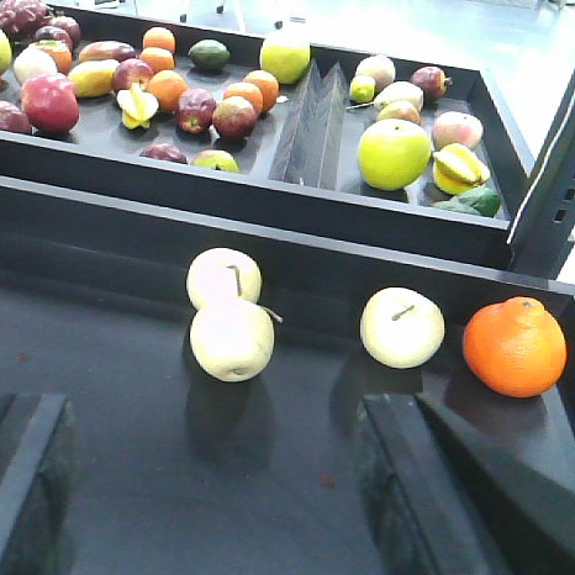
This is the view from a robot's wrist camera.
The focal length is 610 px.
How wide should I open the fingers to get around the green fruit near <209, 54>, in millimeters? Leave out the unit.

71

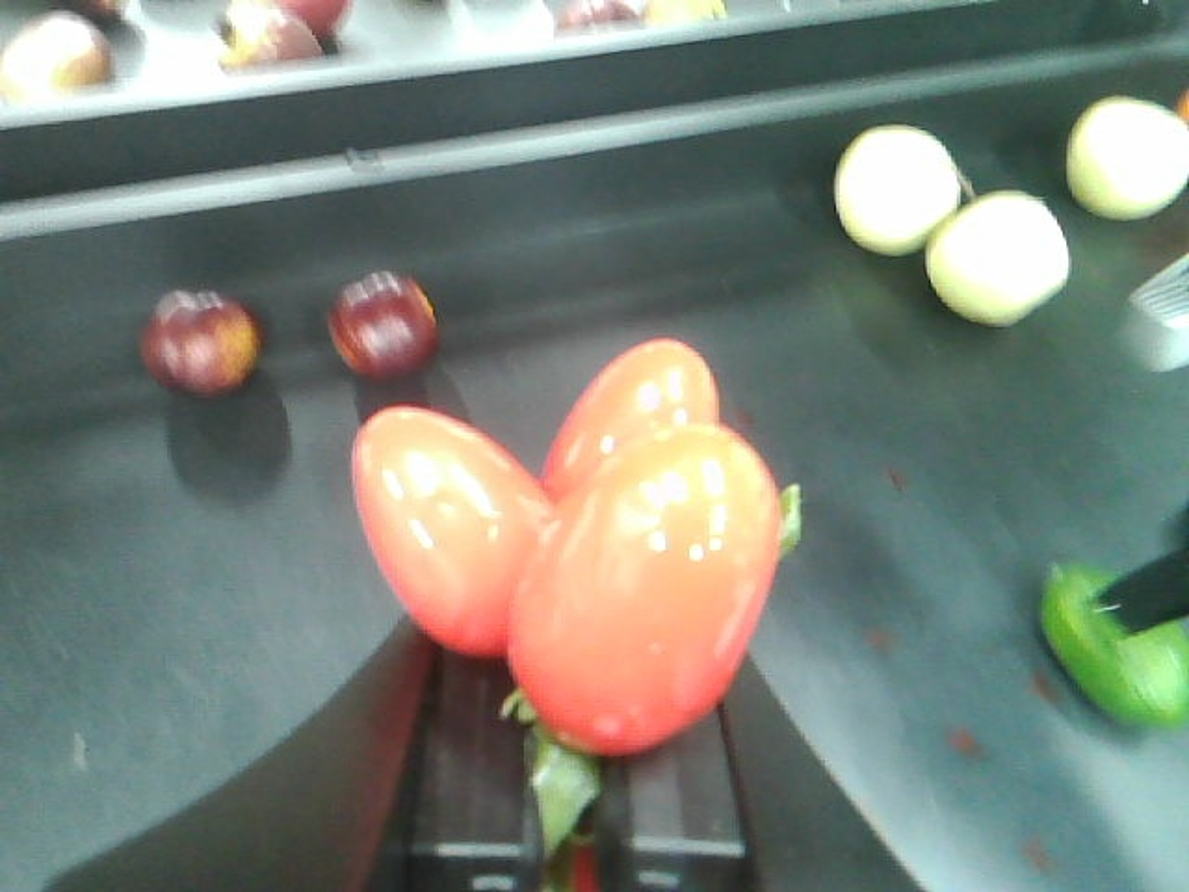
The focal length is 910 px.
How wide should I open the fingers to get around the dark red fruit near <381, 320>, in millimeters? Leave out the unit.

62

